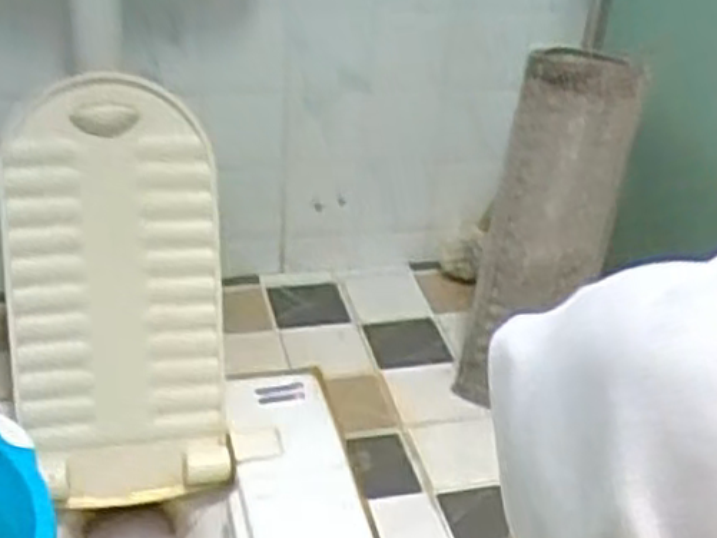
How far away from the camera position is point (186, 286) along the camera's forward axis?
3.545ft

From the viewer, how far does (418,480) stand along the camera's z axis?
107.1 cm

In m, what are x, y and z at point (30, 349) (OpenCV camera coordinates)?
(-0.334, 0.082, 1.043)

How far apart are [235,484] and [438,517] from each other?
0.694 ft

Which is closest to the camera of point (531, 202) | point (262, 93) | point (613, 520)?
point (613, 520)

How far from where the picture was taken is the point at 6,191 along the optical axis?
3.329 ft

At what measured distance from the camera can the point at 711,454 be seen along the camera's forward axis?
413mm

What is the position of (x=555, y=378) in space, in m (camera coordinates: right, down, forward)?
(0.091, 0.050, 0.468)

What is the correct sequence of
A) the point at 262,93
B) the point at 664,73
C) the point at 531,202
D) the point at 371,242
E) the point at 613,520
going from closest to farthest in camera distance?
the point at 613,520, the point at 664,73, the point at 531,202, the point at 262,93, the point at 371,242

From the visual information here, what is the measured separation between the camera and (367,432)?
1124mm

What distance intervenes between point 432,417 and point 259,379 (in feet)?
0.670

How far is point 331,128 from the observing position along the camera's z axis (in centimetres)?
134.7

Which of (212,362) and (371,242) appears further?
(371,242)

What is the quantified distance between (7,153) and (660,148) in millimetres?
671

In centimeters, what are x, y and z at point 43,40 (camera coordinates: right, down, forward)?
(-38.0, -27.5, 123.5)

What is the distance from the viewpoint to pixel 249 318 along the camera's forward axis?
4.208ft

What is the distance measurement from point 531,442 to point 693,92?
653 millimetres

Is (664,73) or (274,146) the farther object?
(274,146)

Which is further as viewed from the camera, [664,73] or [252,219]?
[252,219]

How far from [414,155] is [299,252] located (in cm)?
21.3

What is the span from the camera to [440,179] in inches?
58.91

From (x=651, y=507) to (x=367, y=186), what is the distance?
1039mm

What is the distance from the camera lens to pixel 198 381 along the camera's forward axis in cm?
109.4
